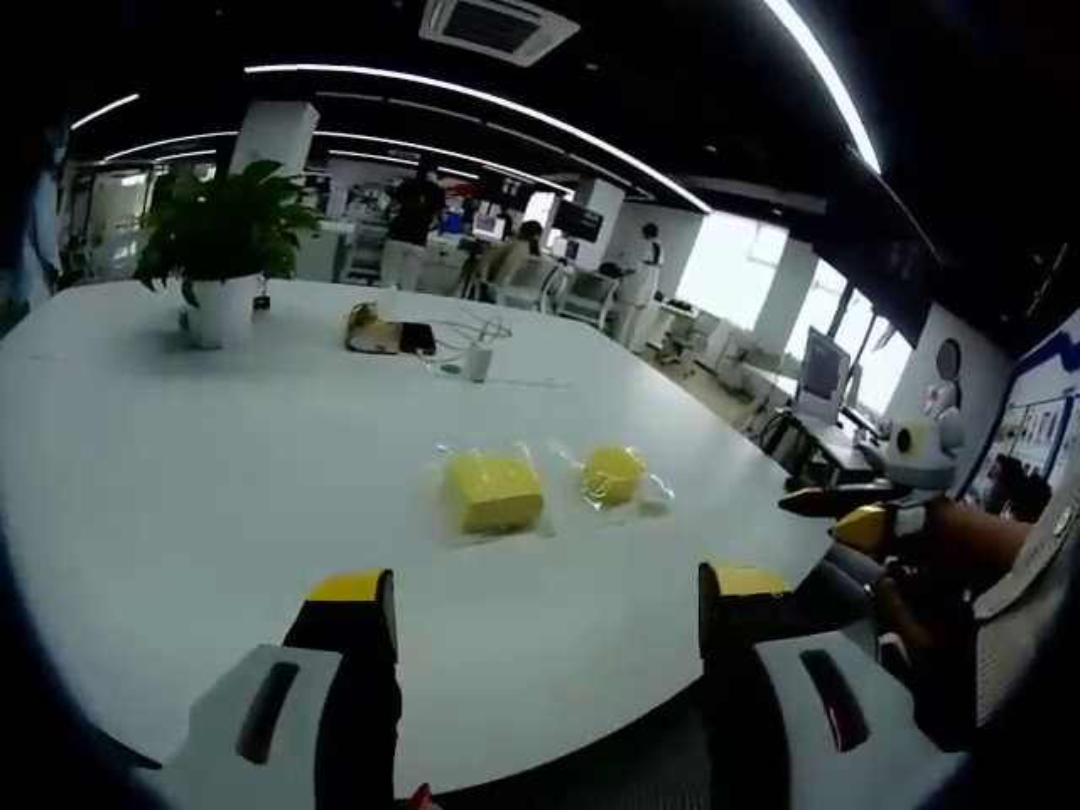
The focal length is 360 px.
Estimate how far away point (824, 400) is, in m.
0.86
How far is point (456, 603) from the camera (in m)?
0.26
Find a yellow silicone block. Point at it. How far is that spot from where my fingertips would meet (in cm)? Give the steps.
Where the fingertips would meet: pixel (540, 542), depth ≈ 12.4 cm
Yellow silicone block: pixel (496, 493), depth ≈ 33.8 cm
Ahead = object depth - fingertip depth = 33.8 - 12.4 = 21.4 cm
Right of the fingertips ≈ -4.7 cm
Down from the fingertips ≈ 3.5 cm
Straight-line distance = √(ahead² + right² + down²) = √(21.4² + (-4.7)² + 3.5²) = 22.2 cm
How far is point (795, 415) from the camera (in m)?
0.79
